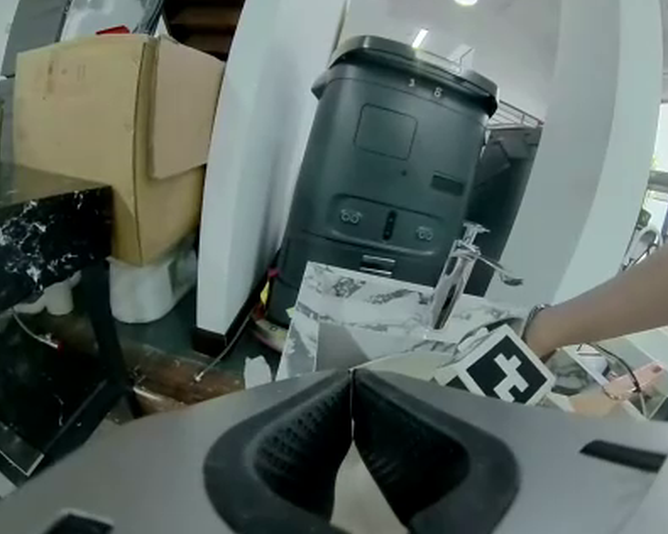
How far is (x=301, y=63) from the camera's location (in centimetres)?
81.8

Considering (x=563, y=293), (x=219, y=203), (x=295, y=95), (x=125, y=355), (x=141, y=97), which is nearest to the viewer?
(x=141, y=97)

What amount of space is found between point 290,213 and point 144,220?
448 millimetres

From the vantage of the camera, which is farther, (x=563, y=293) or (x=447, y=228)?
(x=447, y=228)

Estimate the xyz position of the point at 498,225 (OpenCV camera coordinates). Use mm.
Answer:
(649, -157, 887)

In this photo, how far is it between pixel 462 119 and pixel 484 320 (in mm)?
597

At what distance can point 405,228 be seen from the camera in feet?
2.468

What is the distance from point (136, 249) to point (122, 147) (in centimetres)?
22.2

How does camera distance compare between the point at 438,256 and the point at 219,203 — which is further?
the point at 438,256

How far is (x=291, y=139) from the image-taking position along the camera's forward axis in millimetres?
1025

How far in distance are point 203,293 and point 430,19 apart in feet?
15.720

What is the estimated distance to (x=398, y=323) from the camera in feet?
1.307

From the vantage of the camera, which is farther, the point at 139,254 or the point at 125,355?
the point at 125,355

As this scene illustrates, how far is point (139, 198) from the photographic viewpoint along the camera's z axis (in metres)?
0.442

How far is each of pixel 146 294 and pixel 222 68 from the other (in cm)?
79.7

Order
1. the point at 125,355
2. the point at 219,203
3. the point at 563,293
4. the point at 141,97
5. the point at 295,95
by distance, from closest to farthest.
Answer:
1. the point at 141,97
2. the point at 563,293
3. the point at 219,203
4. the point at 125,355
5. the point at 295,95

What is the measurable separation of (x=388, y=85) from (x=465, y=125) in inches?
10.72

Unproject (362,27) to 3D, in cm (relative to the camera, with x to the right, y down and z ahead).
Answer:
(17.7, -166.8, 134.4)

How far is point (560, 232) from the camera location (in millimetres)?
482

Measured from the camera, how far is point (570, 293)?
47.2cm

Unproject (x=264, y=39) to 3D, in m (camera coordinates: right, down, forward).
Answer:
(-0.181, -0.554, 0.483)

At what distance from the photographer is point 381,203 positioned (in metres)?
0.721

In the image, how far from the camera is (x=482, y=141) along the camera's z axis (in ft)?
2.306
